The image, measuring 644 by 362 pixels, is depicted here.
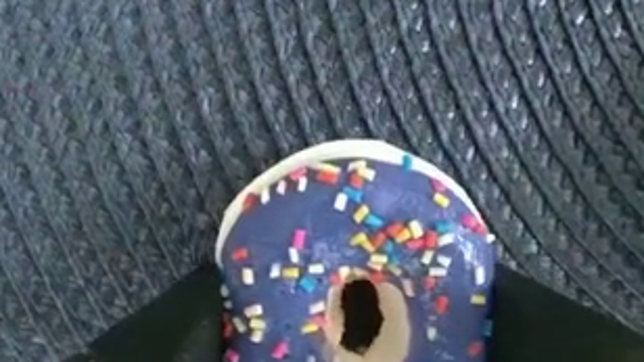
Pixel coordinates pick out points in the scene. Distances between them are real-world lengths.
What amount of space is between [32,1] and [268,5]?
38 mm

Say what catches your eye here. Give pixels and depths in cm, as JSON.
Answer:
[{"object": "blue donut", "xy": [354, 310], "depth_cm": 10.3}]

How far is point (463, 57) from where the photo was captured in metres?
0.113

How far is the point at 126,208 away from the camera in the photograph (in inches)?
4.36

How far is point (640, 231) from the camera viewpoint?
118mm

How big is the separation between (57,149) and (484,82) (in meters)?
0.071

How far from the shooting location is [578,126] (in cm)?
11.5

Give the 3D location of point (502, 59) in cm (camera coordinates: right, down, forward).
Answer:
(3.0, -2.0, 11.4)

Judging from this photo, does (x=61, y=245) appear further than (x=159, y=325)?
Yes

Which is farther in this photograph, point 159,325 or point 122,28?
point 122,28

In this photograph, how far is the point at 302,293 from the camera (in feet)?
0.310

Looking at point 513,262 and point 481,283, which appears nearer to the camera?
point 481,283

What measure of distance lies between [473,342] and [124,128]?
0.063 m

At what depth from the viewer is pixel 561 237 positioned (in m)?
0.118

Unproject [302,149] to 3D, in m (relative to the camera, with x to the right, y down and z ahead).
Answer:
(-0.003, -0.005, 0.112)

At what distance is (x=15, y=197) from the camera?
0.109 m

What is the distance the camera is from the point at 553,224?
11.7 centimetres
